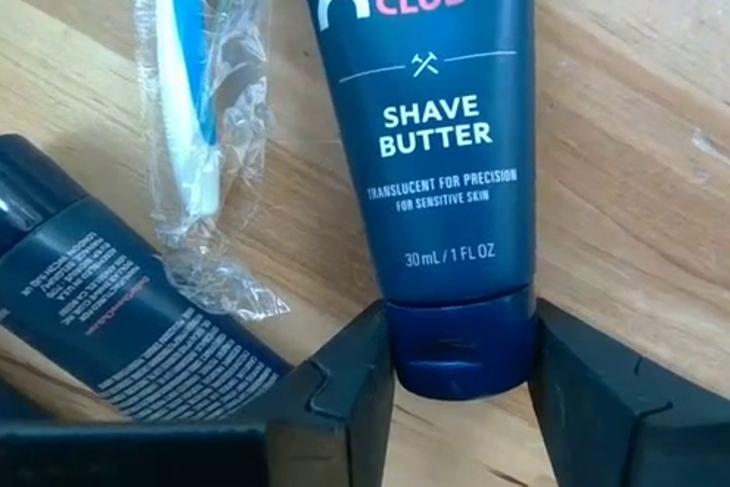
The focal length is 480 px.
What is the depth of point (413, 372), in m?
0.09
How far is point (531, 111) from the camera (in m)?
0.08
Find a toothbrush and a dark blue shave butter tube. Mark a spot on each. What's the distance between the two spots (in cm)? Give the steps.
Toothbrush: at (189, 114), depth ≈ 9.4 cm
Dark blue shave butter tube: at (44, 260), depth ≈ 8.8 cm
Difference in the image plane ≈ 3.8 cm
Depth difference = 9.4 - 8.8 = 0.6 cm
Distance = √(difference in the image plane² + depth difference²) = √(3.8² + 0.6²) = 3.8 cm
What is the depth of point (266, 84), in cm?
10.0
